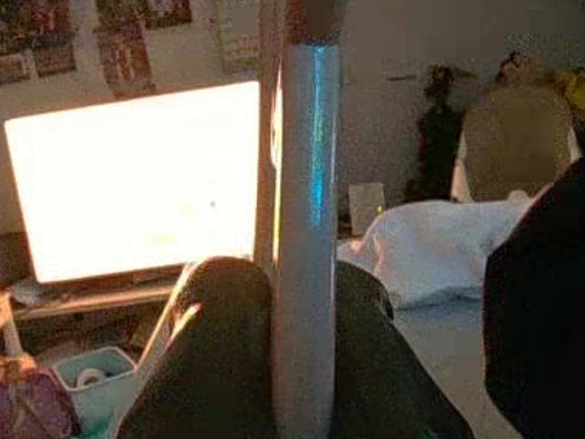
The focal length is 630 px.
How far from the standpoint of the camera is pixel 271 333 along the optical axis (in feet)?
0.225

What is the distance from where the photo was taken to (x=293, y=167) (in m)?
0.070

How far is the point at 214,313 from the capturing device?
0.239ft

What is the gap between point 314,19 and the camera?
7.2cm

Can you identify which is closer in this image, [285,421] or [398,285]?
[285,421]

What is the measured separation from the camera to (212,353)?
0.067 m

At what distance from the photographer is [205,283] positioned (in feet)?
0.263

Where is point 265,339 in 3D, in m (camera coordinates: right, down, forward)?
(-0.003, 0.014, 0.070)

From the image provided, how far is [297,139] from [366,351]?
0.081ft

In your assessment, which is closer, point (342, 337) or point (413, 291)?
point (342, 337)

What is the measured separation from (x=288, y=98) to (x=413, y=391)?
3.5cm

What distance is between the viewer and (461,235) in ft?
1.598

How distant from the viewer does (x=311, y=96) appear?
7.1 centimetres

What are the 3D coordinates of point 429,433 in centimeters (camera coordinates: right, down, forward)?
(1.3, 2.1, 6.1)

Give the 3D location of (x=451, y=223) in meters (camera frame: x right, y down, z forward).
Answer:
(0.123, 0.004, 0.501)

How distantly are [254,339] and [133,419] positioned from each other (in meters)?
0.016

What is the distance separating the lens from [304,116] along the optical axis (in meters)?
0.071

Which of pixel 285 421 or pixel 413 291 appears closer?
pixel 285 421
